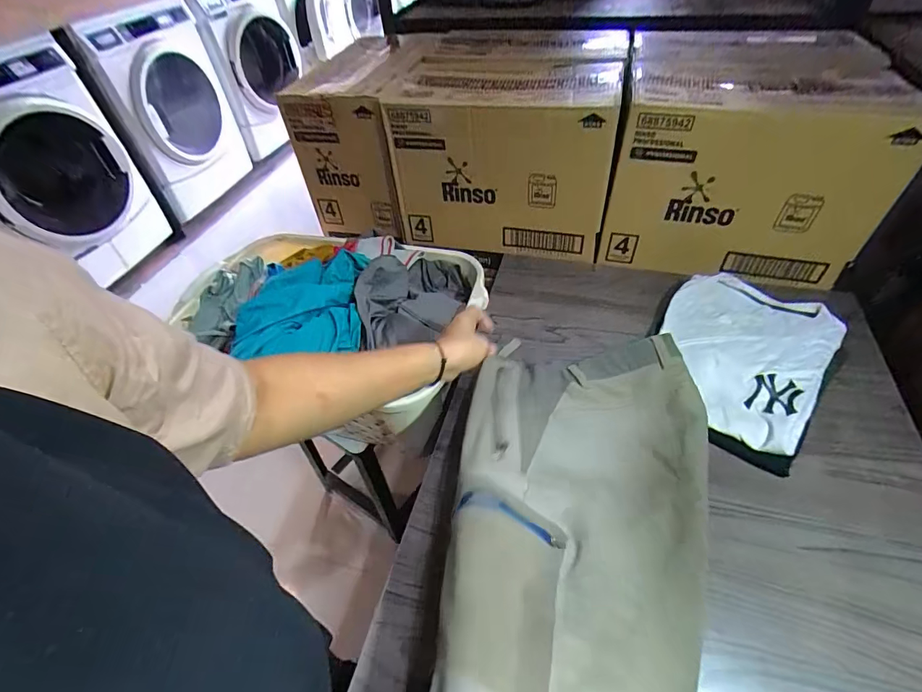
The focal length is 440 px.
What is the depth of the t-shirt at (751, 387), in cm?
64.7
